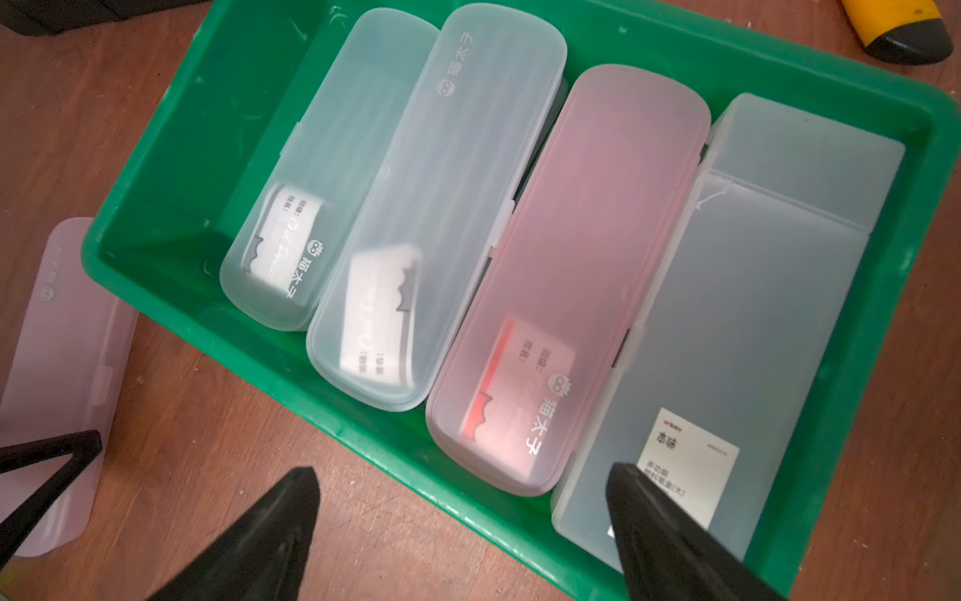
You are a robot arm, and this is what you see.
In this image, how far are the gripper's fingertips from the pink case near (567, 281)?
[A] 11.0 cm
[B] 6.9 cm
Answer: [A] 11.0 cm
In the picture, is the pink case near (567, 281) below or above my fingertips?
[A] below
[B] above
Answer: [B] above
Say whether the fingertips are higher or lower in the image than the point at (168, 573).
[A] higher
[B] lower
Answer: [A] higher
